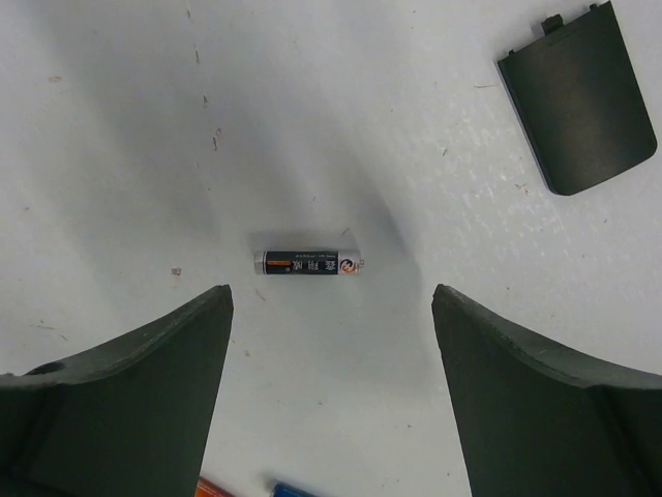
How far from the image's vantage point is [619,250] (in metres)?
0.161

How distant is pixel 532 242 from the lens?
161mm

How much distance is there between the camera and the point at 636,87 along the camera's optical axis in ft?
0.456

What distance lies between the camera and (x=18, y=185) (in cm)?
16.6

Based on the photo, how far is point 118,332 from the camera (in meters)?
0.181

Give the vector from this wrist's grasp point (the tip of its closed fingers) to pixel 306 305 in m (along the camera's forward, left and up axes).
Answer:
(0.023, 0.011, -0.006)

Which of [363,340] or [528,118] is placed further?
[363,340]

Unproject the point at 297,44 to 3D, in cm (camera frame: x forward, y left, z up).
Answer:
(14.6, 1.4, 7.5)

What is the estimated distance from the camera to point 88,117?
0.157m

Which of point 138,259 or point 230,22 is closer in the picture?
point 230,22

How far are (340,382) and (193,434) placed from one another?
0.273 feet

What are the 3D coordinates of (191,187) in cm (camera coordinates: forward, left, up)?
(16.2, 5.8, 2.5)

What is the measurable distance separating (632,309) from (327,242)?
13.1 centimetres

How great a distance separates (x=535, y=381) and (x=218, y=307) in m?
0.096

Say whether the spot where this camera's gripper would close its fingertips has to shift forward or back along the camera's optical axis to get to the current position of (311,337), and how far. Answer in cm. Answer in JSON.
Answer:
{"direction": "forward", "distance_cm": 2.7}

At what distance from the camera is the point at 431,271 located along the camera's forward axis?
0.166 m

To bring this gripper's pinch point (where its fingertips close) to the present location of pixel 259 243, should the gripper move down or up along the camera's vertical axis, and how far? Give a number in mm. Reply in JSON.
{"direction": "up", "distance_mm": 20}

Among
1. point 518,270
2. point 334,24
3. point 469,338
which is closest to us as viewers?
point 469,338

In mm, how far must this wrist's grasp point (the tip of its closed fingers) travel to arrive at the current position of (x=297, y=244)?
29

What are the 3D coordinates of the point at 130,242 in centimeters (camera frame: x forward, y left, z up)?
(16.9, 8.6, 0.4)

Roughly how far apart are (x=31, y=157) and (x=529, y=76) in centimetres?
19.4

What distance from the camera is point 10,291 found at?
0.585 feet

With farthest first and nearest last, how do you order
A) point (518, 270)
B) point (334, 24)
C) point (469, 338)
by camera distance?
1. point (518, 270)
2. point (334, 24)
3. point (469, 338)

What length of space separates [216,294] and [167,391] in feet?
0.150

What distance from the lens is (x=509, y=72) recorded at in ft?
0.462

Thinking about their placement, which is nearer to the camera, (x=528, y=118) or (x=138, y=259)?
(x=528, y=118)

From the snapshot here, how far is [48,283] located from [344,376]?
0.138 meters
